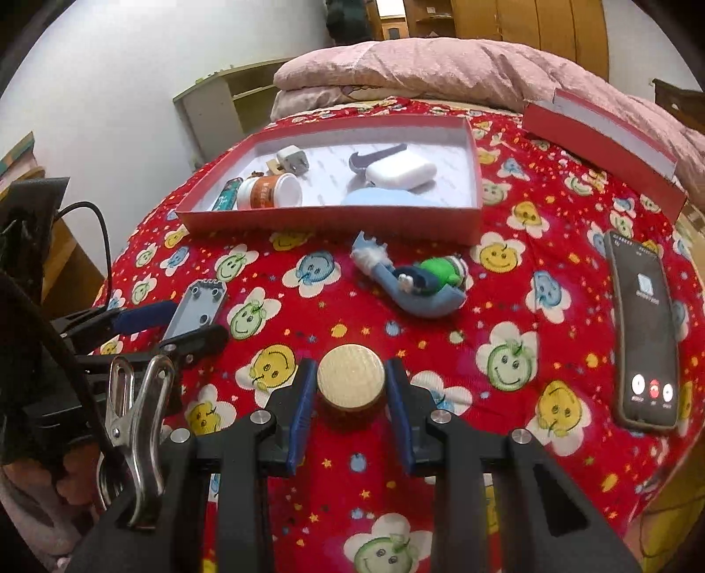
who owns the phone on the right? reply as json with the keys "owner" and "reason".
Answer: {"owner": null, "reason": "can't tell who owns the phone from a photo"}
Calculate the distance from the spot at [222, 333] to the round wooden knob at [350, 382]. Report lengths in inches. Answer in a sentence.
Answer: The vector from the spot at [222, 333] to the round wooden knob at [350, 382] has a length of 3.7 inches.
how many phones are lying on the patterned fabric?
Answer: there is one phone on the fabric.
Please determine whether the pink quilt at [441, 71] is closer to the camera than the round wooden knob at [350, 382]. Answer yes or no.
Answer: No.
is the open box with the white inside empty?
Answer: no, it has things in it
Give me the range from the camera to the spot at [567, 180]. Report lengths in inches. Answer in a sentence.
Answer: The distance from the camera to the spot at [567, 180] is 7.5 inches.
